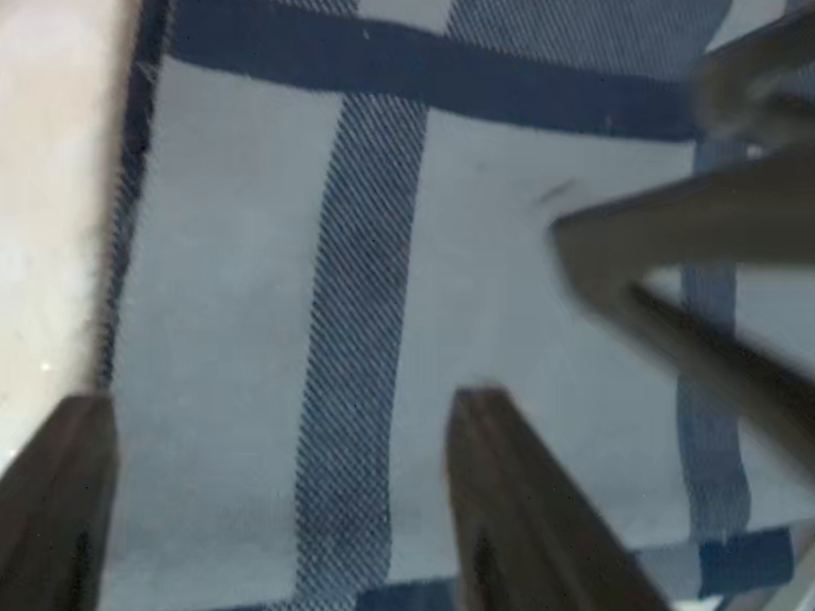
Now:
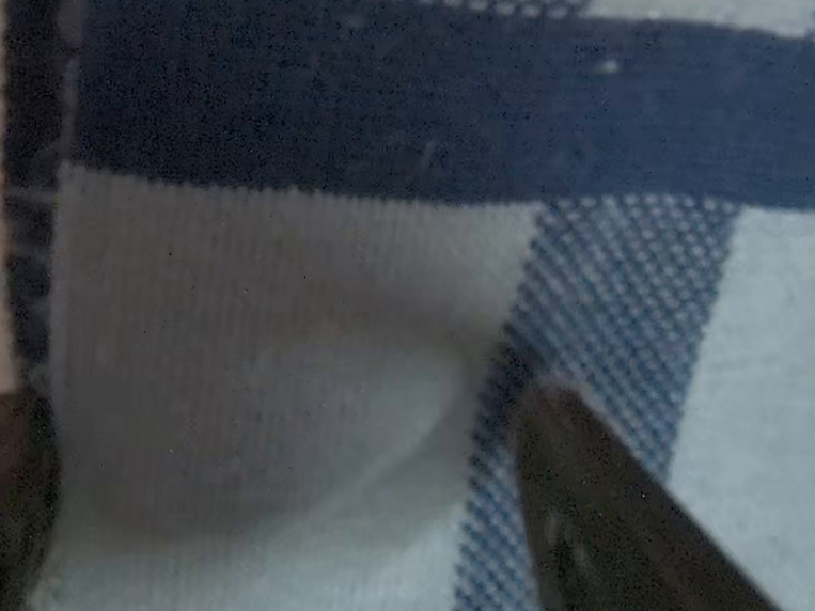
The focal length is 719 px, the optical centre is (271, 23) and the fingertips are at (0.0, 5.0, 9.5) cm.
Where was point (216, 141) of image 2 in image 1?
[221, 52]
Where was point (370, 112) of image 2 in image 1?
[277, 45]
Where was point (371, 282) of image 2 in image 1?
[277, 122]
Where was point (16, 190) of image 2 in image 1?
[142, 66]
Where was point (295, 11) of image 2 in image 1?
[250, 3]
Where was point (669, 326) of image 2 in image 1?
[404, 163]
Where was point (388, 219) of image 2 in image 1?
[283, 93]
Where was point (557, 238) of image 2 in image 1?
[352, 112]
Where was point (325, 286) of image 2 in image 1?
[259, 121]
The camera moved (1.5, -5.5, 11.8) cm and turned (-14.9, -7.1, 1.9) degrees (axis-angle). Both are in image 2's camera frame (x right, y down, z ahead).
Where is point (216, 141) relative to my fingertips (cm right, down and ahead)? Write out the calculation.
Same point in image 1: (221, 52)
Lens distortion: small
Corrected for the turn = (221, 52) rotated by (14.9, 7.1, -1.9) degrees = (308, -138)
Disparity in y = -138 - 141 = -279 px
Pixels from centre = -138 - 23 = -161 px
Depth = (focal length × move down - pixels from centre × move ahead) / disparity = (719 × (-5.5) - (-161) × 11.8) / (-279) = (-3954.5 - (-1899.8)) / (-279) = -2054.7 / (-279) = 7.4 cm
Right of the camera = (x - centre x) × depth / focal length = (216 - 271) × 7.4 / 719 = -0.6 cm
Down from the camera = (y - centre y) × depth / focal length = (141 - 23) × 7.4 / 719 = 1.2 cm
From the fingertips = (right, down, depth) - fingertips = (-0.6, 1.2, 7.4) - (0.0, 5.0, 9.5) = (-0.6, -3.8, -2.1) cm
Would closing now pinch that exact spot? no
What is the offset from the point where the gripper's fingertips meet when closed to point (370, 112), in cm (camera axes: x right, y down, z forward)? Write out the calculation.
Same point in image 1: (277, 45)
Lens distortion: small
Corrected for the turn = (277, 45) rotated by (14.9, 7.1, -1.9) degrees = (366, -148)
Disparity in y = -148 - 112 = -260 px
Pixels from centre = -148 - 23 = -171 px
Depth = (focal length × move down - pixels from centre × move ahead) / disparity = (719 × (-5.5) - (-171) × 11.8) / (-260) = (-3954.5 - (-2017.8)) / (-260) = -1936.7 / (-260) = 7.4 cm
Right of the camera = (x - centre x) × depth / focal length = (370 - 271) × 7.4 / 719 = 1.0 cm
Down from the camera = (y - centre y) × depth / focal length = (112 - 23) × 7.4 / 719 = 0.9 cm
From the fingertips = (right, down, depth) - fingertips = (1.0, 0.9, 7.4) - (0.0, 5.0, 9.5) = (1.0, -4.1, -2.1) cm
Would closing now pinch that exact spot? no
